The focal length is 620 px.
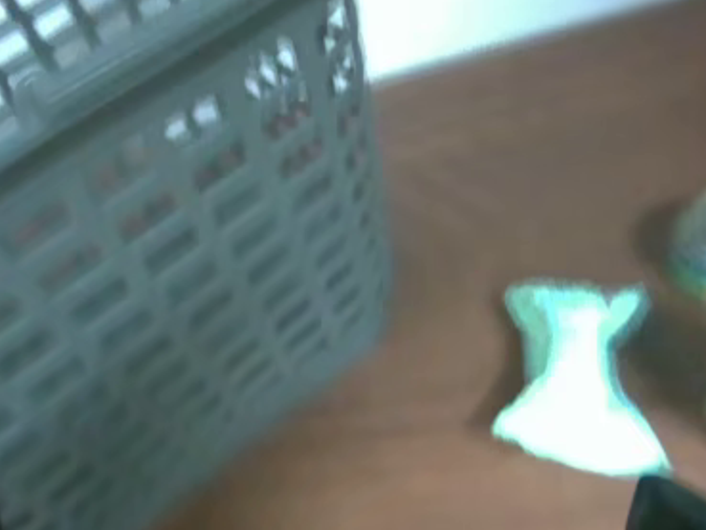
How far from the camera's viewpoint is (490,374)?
401 mm

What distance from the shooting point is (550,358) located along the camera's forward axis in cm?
35.3

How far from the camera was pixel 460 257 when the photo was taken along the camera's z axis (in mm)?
472

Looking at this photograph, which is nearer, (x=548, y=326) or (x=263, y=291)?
(x=263, y=291)

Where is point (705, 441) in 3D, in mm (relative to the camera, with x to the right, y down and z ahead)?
(190, 95, 344)

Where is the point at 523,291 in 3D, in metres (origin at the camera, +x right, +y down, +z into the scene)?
(0.106, 0.017, 0.394)

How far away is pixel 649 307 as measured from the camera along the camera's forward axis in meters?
0.41

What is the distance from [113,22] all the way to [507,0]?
1.232ft

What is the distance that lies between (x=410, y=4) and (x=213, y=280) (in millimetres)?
431

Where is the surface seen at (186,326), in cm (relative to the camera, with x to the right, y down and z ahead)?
(-8.0, 2.9, 29.4)

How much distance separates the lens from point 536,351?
0.38 m

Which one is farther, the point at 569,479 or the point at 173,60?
the point at 569,479

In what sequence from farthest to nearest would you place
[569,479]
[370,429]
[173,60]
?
[370,429] → [569,479] → [173,60]

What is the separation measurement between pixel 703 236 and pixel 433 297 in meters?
0.17

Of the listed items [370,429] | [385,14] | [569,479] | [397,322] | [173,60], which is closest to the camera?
[173,60]

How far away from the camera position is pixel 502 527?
33.9 centimetres

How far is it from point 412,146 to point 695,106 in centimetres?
23.0

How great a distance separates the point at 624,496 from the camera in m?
0.34

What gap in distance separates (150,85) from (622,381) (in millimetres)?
314

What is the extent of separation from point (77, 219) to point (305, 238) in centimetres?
12.2

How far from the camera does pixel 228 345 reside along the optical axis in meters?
0.32

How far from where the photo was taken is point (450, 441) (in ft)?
1.24

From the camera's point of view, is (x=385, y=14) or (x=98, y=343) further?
(x=385, y=14)
